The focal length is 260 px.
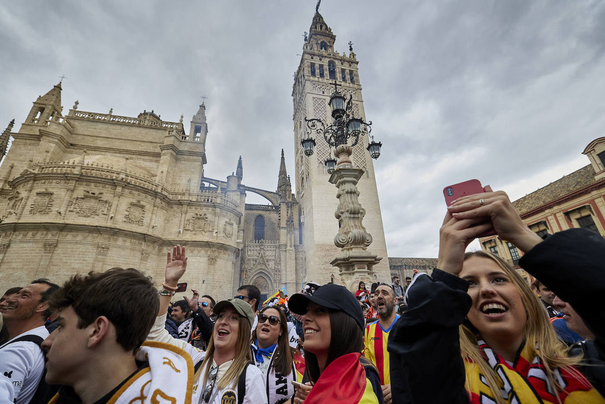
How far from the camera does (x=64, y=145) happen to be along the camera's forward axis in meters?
23.4

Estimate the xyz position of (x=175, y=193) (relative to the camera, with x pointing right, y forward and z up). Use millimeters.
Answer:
(-10768, 21859, 690)

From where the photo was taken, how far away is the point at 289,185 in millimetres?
30578

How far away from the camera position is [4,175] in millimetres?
20031

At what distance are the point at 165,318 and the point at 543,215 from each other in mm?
23625

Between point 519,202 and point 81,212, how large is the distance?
33.3m

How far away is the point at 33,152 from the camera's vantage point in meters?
21.7

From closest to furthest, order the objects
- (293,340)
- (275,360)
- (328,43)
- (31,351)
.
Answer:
(31,351)
(275,360)
(293,340)
(328,43)

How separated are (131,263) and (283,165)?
70.3ft

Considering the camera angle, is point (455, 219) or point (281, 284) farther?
point (281, 284)

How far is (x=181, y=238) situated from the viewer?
2009 cm

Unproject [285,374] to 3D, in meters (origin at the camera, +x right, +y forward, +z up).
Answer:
(-0.18, 2.69, -1.80)

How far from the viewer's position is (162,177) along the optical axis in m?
22.8

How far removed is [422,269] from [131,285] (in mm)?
34142

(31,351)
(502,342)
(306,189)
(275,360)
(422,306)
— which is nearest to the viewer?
(422,306)

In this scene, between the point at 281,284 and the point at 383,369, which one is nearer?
the point at 383,369

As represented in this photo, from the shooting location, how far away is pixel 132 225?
18547mm

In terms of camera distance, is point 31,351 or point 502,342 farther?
point 31,351

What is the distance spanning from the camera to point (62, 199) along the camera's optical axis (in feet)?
57.3

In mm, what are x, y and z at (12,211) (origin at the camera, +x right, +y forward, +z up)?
(-19201, 17078, -598)

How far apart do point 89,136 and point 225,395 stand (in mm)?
31298

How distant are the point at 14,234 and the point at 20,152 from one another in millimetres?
9580

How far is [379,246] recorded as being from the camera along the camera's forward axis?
21.4 meters
